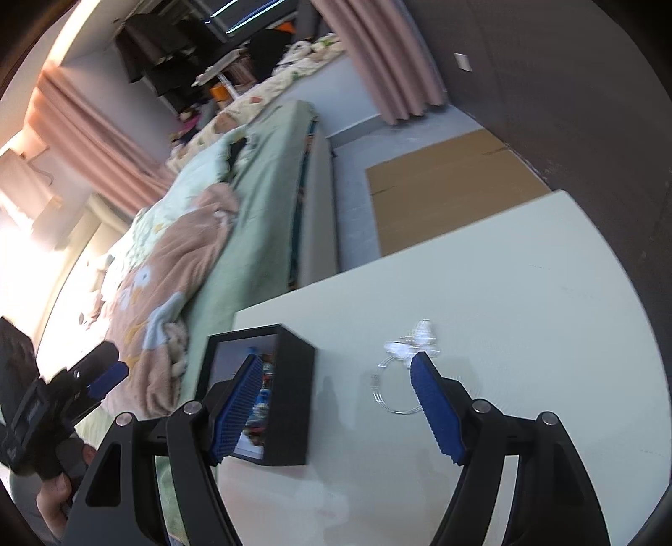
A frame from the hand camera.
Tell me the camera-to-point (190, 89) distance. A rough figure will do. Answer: 136 centimeters.
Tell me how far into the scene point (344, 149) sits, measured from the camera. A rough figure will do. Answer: 151 centimeters.
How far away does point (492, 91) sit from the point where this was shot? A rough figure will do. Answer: 67 centimeters.
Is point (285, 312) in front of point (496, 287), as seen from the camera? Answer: No.
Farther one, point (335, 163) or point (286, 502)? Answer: Point (335, 163).
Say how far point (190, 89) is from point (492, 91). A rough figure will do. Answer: 210 centimeters.
